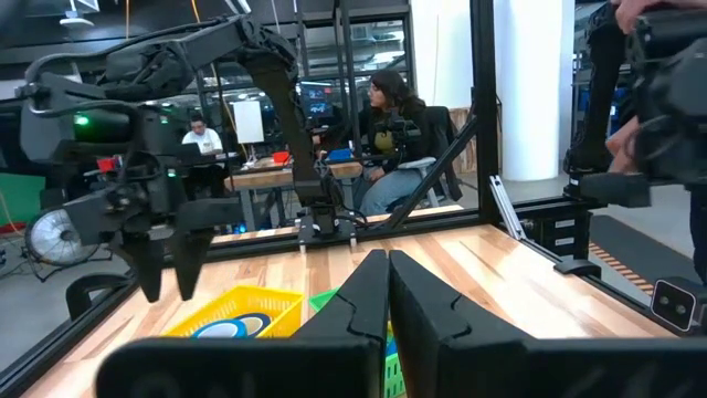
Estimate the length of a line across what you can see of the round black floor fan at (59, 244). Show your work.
Actual size: about 50.8 cm
Endpoints: (34, 219), (77, 263)
Size in pixels = sqrt((77 - 34)^2 + (263 - 219)^2) = 62 px
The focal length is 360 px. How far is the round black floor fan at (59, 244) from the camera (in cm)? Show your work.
Depth = focal length * actual size / size in pixels = 360 * 50.8 / 62 = 295.0 cm
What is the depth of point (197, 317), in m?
0.421
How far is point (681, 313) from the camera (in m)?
0.371
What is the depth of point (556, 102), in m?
3.837
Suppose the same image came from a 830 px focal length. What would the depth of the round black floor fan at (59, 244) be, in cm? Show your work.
Depth = focal length * actual size / size in pixels = 830 * 50.8 / 62 = 680.1 cm
